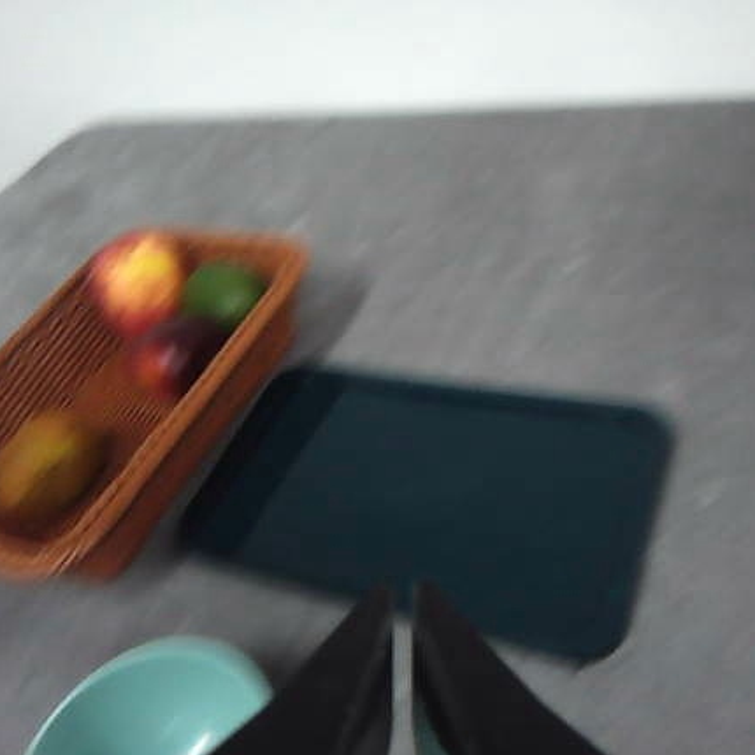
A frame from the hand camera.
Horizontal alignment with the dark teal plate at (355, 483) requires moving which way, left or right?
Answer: Left.
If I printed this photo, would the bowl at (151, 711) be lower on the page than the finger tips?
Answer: Yes.
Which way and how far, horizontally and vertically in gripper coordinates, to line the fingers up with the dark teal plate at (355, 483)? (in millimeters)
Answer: 26mm left and 135mm down.
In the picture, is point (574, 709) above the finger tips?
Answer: No.
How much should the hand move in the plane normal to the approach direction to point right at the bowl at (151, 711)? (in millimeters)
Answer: 117mm left and 192mm down.
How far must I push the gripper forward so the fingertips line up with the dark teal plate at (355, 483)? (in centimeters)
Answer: 32cm.
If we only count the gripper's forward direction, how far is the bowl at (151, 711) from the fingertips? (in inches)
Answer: 8in.
